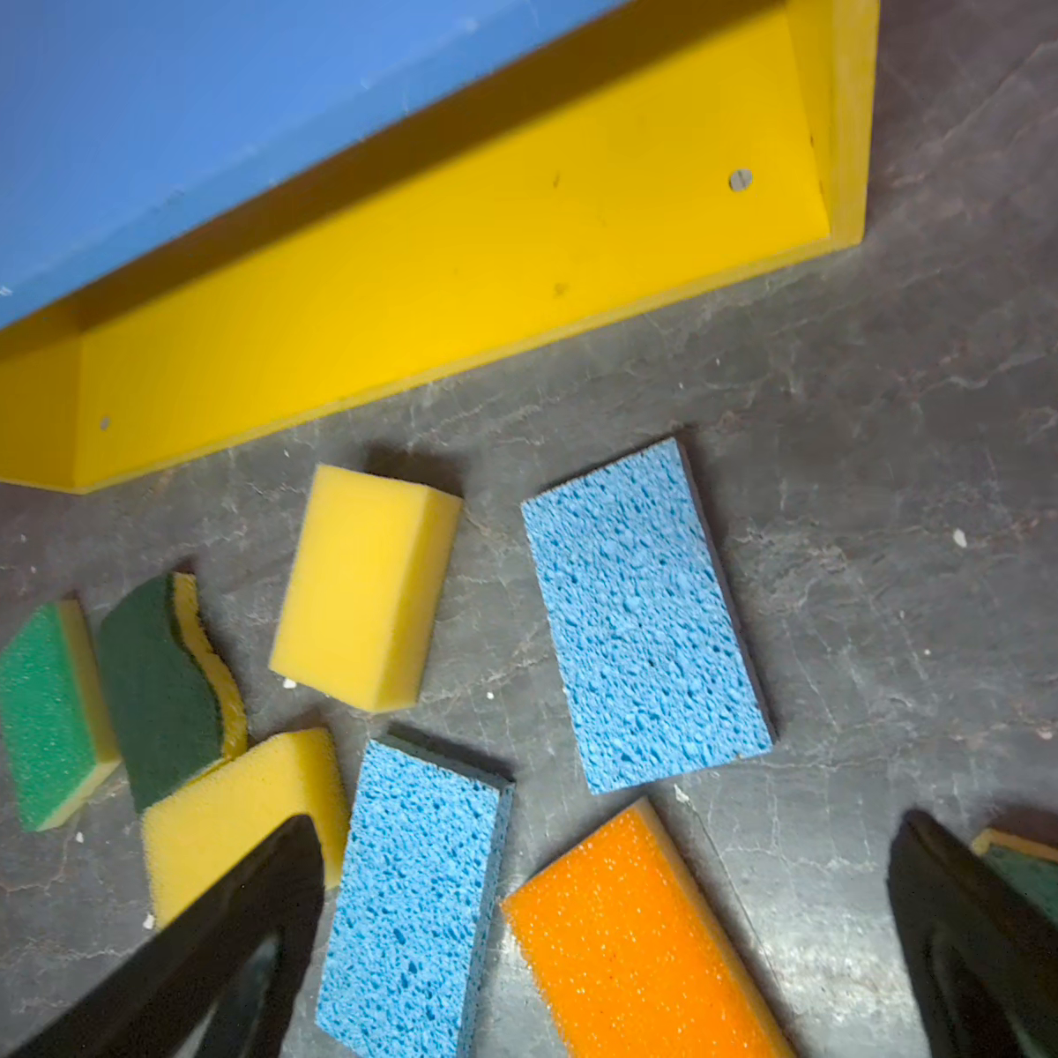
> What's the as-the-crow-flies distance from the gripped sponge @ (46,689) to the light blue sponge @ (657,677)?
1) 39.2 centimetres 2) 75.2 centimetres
1)
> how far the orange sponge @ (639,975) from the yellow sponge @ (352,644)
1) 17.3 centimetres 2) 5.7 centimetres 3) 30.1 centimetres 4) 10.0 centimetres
1)
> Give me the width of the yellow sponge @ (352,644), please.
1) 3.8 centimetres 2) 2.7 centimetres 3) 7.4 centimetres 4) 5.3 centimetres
3)
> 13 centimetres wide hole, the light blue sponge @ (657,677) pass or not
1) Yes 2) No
1)
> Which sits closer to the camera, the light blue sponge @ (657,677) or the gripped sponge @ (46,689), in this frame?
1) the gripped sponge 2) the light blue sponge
2)
